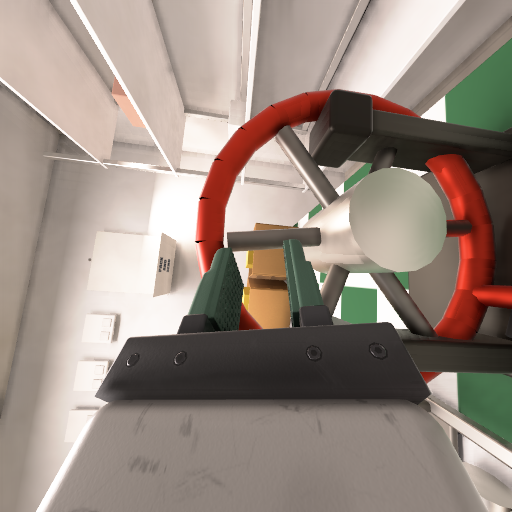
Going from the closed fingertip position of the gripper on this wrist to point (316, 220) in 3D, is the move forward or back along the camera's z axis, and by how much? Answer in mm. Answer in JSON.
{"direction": "forward", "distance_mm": 33}

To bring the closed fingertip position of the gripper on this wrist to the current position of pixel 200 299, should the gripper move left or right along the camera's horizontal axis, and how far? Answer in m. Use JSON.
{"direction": "left", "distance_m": 0.030}

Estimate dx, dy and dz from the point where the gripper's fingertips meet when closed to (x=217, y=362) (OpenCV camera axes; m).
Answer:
(-0.016, 0.027, -0.072)

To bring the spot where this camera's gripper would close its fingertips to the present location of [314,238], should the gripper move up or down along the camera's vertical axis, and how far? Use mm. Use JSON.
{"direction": "up", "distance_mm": 20}

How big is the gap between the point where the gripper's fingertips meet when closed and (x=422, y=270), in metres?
0.233

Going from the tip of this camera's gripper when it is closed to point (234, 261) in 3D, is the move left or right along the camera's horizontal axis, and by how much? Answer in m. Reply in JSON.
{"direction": "left", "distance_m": 0.018}

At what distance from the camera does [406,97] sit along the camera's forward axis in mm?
1109

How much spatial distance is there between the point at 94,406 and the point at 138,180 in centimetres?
185.2

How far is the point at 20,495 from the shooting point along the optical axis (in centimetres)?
135.0

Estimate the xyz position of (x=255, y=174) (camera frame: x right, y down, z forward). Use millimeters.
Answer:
(-5, -776, 1799)

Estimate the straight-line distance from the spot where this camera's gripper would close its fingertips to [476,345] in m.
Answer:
0.172

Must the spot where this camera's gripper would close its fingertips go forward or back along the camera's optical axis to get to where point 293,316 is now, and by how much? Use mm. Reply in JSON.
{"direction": "back", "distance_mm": 52}

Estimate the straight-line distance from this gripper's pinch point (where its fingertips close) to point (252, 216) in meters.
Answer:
1.664

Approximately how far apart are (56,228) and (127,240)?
591 millimetres

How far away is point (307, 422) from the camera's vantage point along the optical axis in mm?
44

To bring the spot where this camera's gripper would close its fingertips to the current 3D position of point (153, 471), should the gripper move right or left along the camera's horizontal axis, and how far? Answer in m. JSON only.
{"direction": "left", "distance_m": 0.027}

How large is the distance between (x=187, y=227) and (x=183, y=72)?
101.2cm

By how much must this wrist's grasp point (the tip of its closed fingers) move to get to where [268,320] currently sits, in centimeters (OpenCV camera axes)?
(5.0, 27.1, 68.1)

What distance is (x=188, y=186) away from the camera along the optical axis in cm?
171.6

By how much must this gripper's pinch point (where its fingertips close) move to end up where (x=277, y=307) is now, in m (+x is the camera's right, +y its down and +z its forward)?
(0.088, 0.214, 0.679)
